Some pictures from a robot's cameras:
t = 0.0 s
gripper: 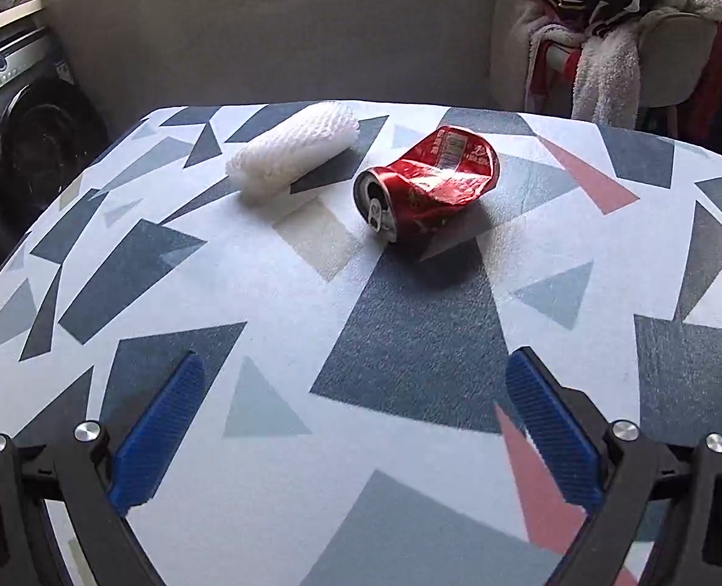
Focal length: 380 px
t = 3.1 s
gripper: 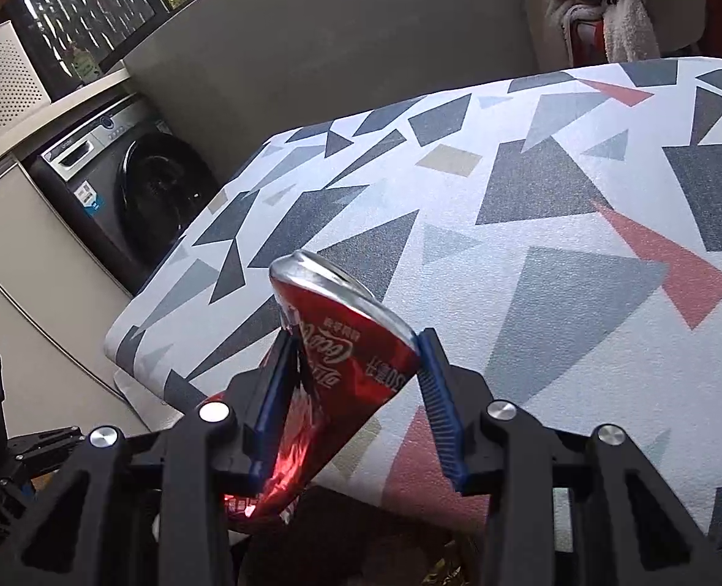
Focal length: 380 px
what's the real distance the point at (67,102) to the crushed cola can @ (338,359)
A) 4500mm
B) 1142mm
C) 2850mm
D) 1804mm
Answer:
B)
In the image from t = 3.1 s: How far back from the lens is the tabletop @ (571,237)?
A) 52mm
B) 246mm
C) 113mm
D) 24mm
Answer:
B)
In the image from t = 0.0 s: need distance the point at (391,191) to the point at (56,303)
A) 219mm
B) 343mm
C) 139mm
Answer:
B)
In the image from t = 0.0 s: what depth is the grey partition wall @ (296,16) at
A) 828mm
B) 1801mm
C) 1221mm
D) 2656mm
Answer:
A)
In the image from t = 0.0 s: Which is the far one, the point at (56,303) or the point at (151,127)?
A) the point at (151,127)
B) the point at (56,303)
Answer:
A)
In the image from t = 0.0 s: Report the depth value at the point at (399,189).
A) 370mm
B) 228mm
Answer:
B)
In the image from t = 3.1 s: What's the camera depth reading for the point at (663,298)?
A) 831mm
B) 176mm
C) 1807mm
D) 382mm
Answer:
B)
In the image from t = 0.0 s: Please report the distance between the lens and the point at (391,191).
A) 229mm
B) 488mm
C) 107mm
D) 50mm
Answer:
A)
